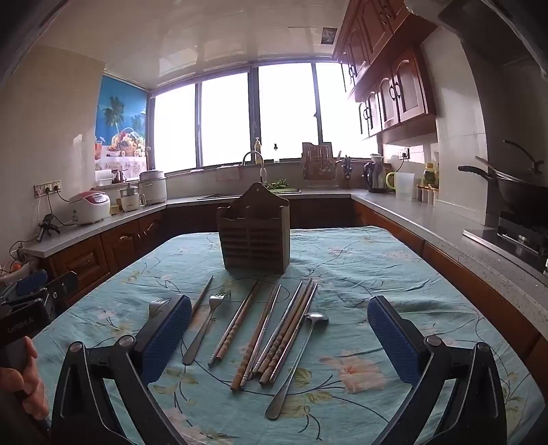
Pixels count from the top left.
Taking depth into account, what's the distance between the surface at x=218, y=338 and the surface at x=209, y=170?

About 185.6 cm.

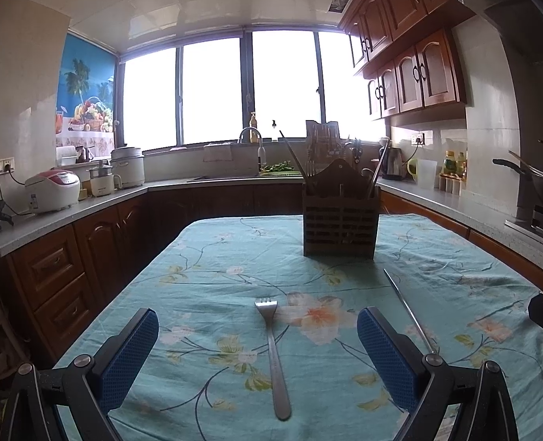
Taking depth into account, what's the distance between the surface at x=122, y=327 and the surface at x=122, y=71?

About 267.0 cm.

